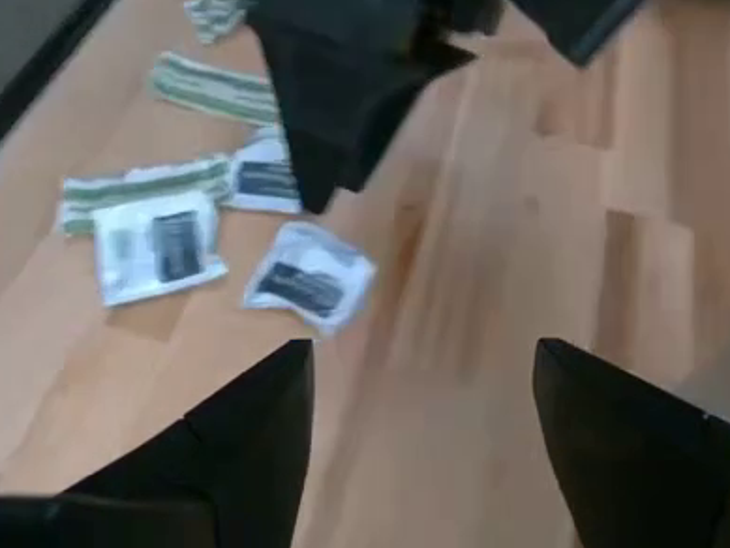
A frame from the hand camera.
**Question:** 3 inches of clearance, enough for the small white packet at pixel (x=152, y=231)?
[A] Yes
[B] No
**Answer:** A

**Question:** Estimate depth: the small white packet at pixel (x=152, y=231).
[A] 3.4 inches
[B] 6.2 inches
[C] 11.4 inches
[D] 20.9 inches
**Answer:** C

